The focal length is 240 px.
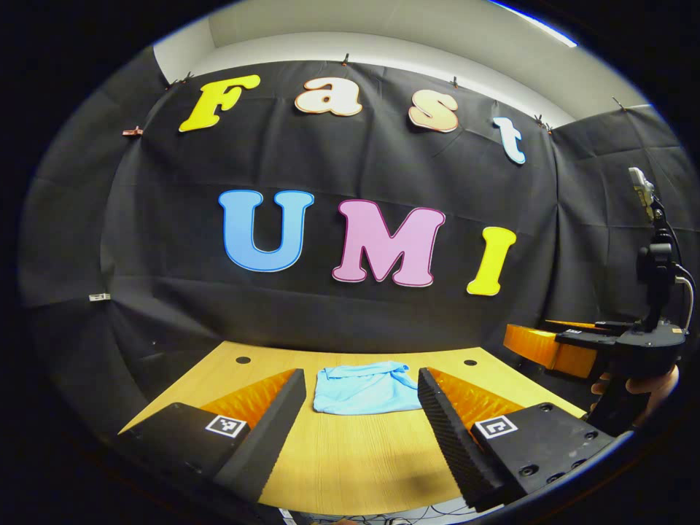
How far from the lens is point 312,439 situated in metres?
0.346

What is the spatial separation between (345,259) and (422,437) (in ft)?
2.001

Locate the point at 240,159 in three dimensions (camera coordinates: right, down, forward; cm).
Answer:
(-38.9, -41.0, 68.1)

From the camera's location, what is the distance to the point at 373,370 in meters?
0.676

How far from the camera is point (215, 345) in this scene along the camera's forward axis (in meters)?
0.785

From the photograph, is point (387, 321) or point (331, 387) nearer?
point (331, 387)

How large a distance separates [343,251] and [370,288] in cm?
16.7

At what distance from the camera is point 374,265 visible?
0.745 meters

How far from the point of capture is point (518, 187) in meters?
0.757

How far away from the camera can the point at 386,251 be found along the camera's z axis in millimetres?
744

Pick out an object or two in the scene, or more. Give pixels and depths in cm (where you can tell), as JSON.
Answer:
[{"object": "shirt", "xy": [365, 389], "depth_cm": 56.3}, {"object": "wooden table", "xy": [350, 459]}]

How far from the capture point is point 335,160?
71.3 cm

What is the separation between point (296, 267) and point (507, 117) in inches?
49.35

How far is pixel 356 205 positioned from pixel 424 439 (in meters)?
0.757

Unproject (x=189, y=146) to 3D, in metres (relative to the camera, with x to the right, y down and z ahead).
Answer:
(-0.646, -0.523, 0.648)

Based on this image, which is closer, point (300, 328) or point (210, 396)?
point (210, 396)

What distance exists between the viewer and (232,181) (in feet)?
2.248

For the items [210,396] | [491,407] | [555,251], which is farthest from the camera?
[555,251]
